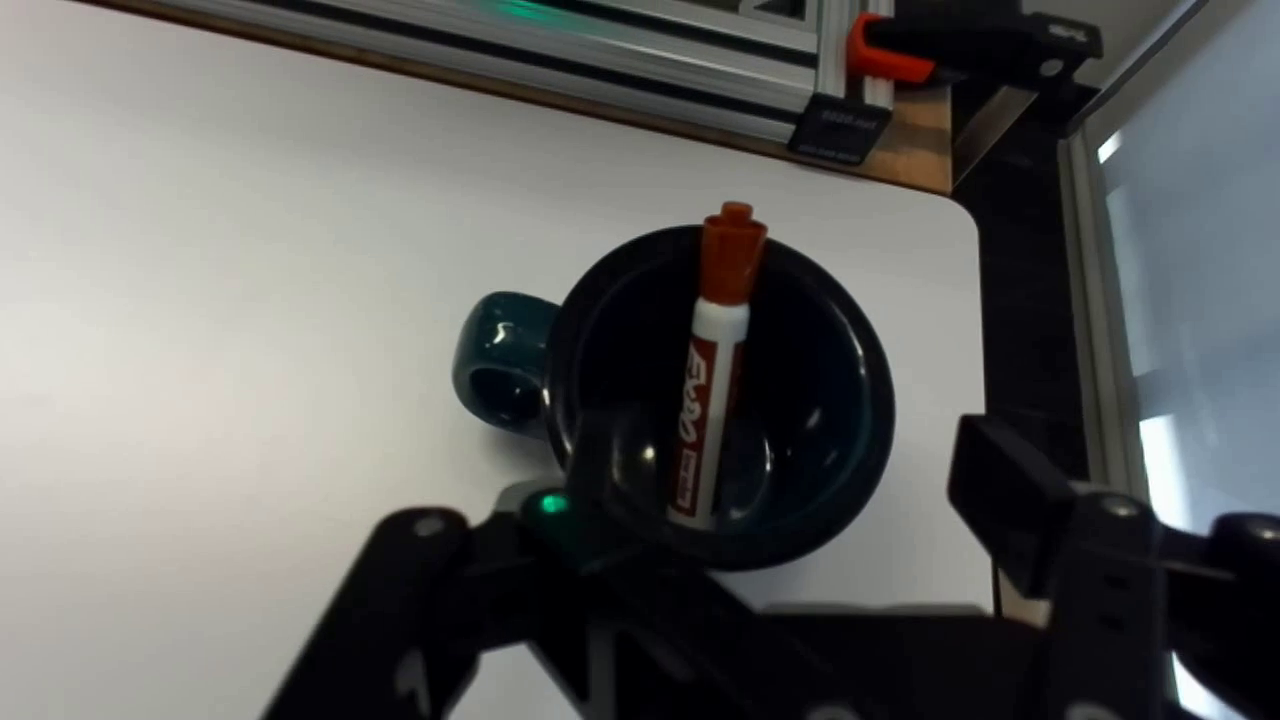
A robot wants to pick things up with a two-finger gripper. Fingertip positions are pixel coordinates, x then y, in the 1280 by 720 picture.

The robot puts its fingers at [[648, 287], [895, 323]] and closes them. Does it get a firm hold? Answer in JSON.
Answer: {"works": true}

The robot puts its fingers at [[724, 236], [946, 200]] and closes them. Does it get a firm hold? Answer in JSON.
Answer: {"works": false, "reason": "finger_hits_object"}

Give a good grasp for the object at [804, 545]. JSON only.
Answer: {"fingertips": [[644, 350], [900, 326]]}

